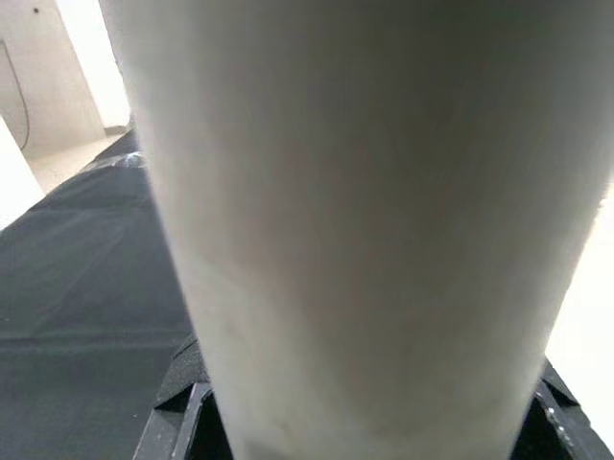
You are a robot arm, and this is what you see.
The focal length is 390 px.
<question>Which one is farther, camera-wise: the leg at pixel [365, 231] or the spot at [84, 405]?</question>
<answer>spot at [84, 405]</answer>
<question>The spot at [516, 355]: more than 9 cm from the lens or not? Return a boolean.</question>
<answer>False</answer>
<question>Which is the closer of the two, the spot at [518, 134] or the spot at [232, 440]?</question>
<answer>spot at [518, 134]</answer>
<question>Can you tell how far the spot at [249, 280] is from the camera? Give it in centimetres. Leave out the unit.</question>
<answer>4.7</answer>
